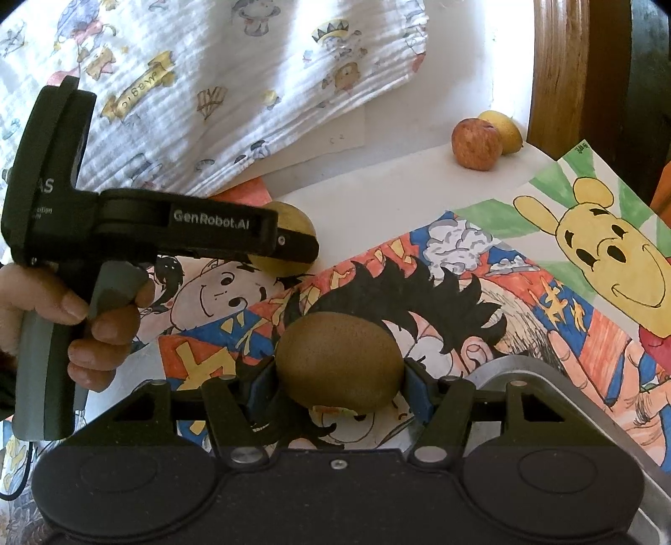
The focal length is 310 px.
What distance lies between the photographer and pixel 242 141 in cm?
25.3

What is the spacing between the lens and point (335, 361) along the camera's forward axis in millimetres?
115

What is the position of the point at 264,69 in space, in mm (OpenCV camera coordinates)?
(-65, -191, 219)

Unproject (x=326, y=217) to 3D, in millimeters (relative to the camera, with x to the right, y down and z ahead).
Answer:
(-12, -67, 291)

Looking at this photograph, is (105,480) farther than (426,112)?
No

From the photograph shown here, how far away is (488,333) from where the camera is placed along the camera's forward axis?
0.605 ft

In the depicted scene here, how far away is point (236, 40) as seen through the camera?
0.617ft

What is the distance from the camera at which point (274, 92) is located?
235 mm

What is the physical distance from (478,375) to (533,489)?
12.4 centimetres

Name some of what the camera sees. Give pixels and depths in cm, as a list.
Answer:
- fuzzy brown kiwi (339, 361): 11.5 cm
- yellow fruit (503, 130): 31.1 cm
- red apple (477, 144): 29.8 cm
- coloured cartoon drawings (482, 285): 20.9 cm
- wooden post (558, 71): 23.9 cm

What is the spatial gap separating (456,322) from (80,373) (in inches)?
8.99

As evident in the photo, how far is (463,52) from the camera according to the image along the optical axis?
0.29 meters

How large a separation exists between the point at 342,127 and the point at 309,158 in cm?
4.9

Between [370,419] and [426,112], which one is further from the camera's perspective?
[426,112]

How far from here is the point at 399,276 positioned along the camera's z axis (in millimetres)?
226

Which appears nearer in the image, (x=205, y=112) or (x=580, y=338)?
(x=580, y=338)

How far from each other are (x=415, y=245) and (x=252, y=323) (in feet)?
0.46

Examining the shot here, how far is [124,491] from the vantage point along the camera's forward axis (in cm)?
3.7
